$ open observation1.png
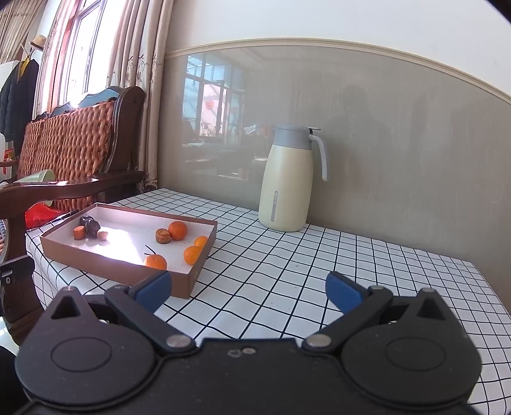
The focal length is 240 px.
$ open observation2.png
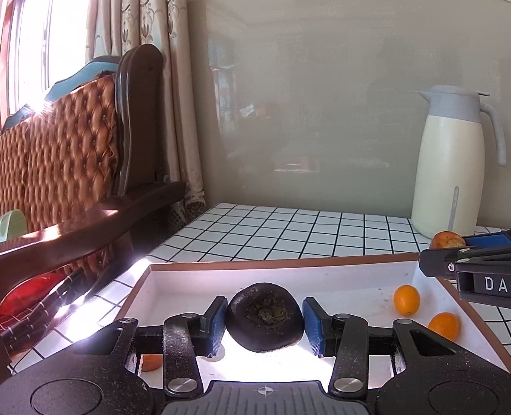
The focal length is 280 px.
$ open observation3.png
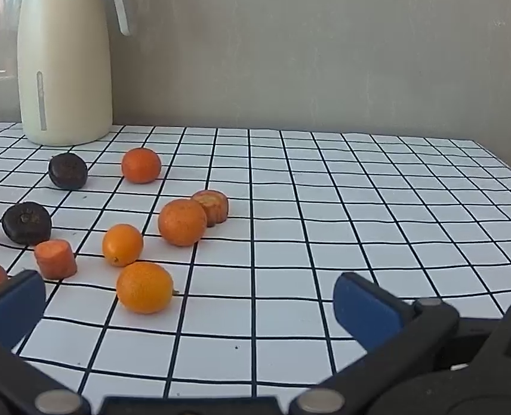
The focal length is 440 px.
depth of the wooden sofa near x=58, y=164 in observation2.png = 0.590 m
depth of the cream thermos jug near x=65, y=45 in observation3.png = 0.497 m
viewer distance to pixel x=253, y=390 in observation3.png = 0.230 m
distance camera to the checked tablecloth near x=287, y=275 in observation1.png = 0.427 m
